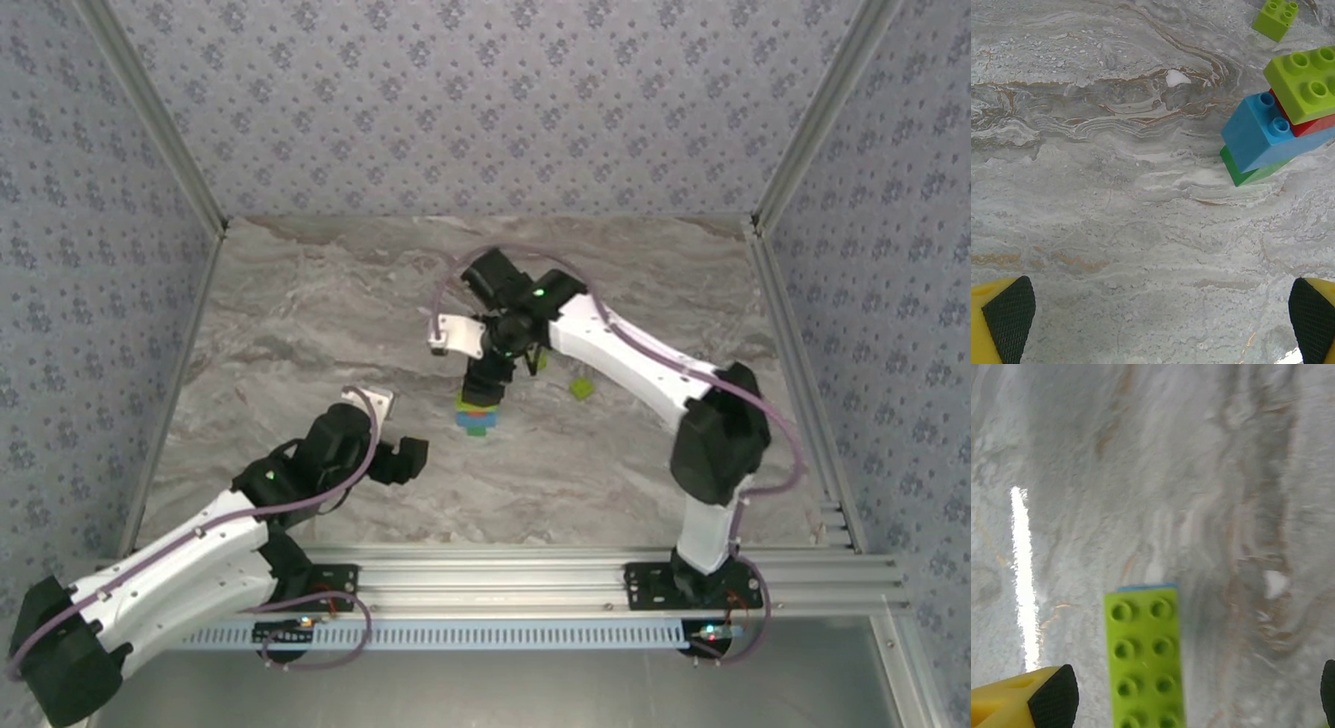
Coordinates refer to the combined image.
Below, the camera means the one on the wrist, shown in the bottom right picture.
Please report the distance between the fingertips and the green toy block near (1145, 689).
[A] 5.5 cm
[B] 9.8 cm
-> A
